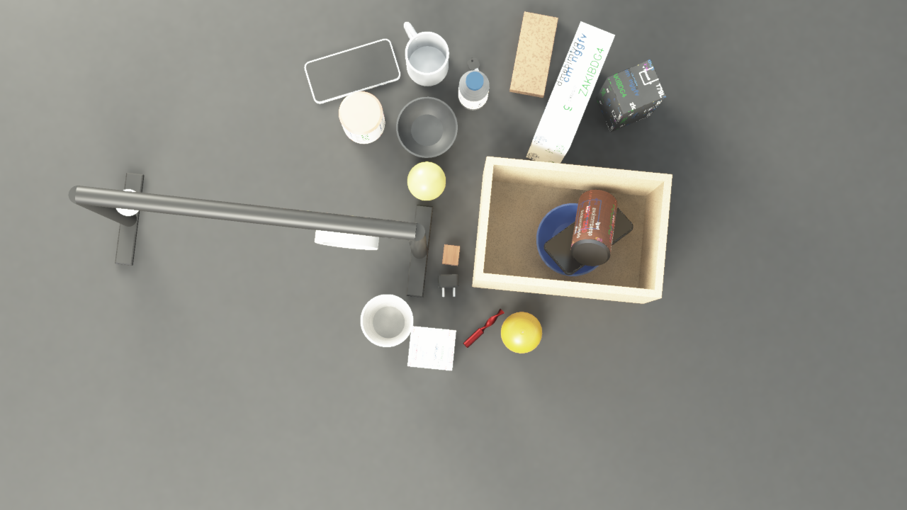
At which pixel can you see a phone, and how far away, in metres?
(352, 71), 2.678 metres

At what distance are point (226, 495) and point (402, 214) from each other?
573 mm

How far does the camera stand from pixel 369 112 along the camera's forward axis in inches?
101.18

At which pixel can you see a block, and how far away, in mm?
(451, 255), 2643 mm

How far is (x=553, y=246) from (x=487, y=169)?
8.46 inches

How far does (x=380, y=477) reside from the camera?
2.635 metres

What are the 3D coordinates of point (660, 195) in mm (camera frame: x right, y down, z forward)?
(337, -96, 2479)

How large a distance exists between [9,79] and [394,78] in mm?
677

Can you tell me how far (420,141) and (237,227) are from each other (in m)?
0.354

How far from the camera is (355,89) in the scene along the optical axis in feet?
8.777

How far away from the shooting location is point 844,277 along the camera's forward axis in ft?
8.746

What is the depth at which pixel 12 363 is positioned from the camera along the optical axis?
264.4 cm

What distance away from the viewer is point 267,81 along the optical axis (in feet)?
8.805

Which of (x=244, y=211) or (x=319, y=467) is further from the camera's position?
(x=319, y=467)

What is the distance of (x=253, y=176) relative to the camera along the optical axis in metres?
2.671

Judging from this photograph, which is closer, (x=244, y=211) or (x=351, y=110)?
(x=244, y=211)

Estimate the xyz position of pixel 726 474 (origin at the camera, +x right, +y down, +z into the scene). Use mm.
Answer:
(473, 380, 2639)

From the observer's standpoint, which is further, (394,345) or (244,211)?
(394,345)

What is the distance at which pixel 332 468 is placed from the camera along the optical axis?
8.646 ft
